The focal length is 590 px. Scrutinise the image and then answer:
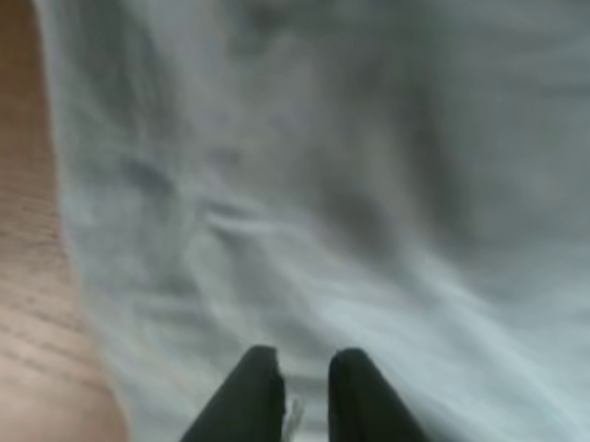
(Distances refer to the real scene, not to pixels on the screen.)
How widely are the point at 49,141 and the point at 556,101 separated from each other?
5.44 inches

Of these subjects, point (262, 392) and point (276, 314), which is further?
point (276, 314)

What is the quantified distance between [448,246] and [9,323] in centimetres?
15.4

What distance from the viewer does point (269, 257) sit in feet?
0.508

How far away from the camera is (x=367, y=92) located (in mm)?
135

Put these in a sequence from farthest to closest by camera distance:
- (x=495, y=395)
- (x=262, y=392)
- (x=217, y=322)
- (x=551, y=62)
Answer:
(x=217, y=322) → (x=495, y=395) → (x=551, y=62) → (x=262, y=392)

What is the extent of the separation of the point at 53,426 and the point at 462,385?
0.488 ft

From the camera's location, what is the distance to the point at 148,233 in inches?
6.64

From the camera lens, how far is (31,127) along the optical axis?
0.177 metres

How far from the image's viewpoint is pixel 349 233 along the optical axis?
0.476 ft

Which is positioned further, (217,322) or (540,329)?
(217,322)

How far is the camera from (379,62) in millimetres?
132

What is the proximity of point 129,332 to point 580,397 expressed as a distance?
0.129m

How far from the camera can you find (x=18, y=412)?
8.46 inches

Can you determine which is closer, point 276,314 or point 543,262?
point 543,262

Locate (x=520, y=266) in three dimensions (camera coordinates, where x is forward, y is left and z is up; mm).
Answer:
(132, -52, -10)

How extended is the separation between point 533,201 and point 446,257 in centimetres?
2.3

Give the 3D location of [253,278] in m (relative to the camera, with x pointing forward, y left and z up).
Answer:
(0.159, 0.011, -0.016)

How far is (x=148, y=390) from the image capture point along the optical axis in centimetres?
18.6

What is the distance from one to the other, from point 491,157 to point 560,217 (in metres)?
0.020

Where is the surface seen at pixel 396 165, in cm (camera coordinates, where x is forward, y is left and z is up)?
(13.6, -2.4, 1.3)

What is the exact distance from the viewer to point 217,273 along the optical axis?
0.533 feet

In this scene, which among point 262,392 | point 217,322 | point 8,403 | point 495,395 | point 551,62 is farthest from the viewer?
point 8,403
